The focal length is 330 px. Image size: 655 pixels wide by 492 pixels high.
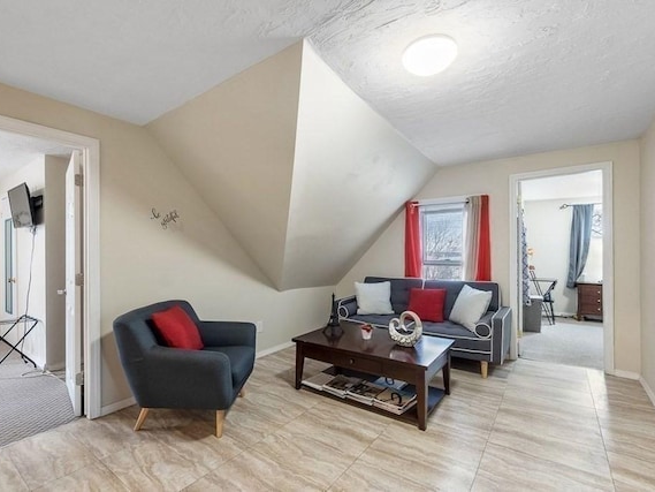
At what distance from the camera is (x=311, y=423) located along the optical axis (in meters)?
2.29

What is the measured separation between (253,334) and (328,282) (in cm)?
212

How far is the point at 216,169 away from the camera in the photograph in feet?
9.22

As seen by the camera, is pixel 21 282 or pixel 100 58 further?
pixel 21 282

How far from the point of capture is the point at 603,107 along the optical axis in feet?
7.90

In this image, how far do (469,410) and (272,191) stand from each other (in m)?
2.30

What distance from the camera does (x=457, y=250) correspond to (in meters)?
4.23

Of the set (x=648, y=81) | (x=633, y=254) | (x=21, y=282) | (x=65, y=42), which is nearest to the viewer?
(x=65, y=42)

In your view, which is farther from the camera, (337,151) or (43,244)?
(43,244)

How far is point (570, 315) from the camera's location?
239 inches

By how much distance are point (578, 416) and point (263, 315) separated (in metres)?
3.00

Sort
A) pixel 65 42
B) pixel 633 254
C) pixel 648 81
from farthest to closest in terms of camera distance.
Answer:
pixel 633 254 > pixel 648 81 > pixel 65 42

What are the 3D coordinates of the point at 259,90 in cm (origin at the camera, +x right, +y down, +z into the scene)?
(-42, -97, 204)

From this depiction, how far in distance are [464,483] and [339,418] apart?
0.91 meters

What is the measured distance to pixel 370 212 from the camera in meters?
3.78

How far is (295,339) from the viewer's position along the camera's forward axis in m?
2.90

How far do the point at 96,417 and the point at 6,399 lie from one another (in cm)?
101

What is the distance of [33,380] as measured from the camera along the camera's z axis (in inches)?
123

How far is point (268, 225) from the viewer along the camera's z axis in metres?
3.04

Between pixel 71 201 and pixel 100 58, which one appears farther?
pixel 71 201

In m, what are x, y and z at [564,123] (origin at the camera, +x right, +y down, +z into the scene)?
(2.00, -1.03, 2.71)

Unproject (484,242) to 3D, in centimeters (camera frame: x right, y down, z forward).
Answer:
(184, -4, 378)

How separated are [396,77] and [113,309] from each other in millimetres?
2619
